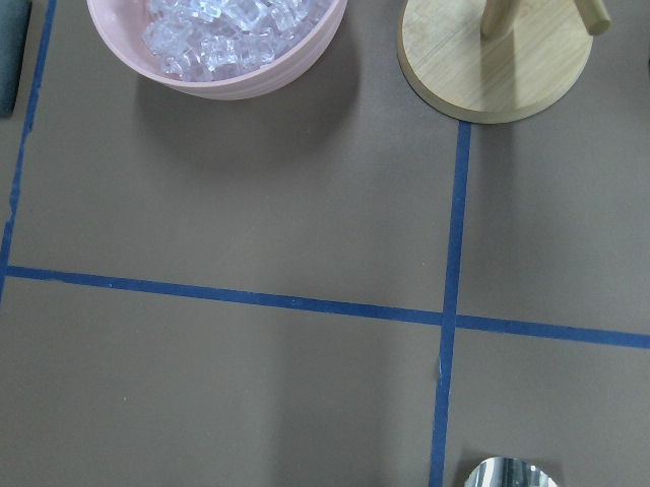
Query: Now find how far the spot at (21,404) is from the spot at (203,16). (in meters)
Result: About 0.368 meters.
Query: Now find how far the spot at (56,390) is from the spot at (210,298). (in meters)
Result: About 0.162 meters.
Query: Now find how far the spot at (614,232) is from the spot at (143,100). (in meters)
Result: About 0.410 meters.
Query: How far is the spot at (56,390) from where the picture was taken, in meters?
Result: That's 0.410 meters.
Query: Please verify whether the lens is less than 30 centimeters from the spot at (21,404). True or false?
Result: false
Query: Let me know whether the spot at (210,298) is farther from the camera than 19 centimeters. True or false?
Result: true
